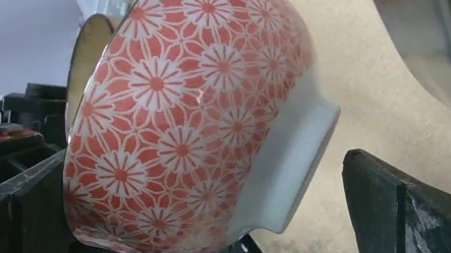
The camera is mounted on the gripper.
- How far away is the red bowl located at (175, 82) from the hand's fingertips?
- My estimate: 4 centimeters.
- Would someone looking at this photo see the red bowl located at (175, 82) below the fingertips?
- No.
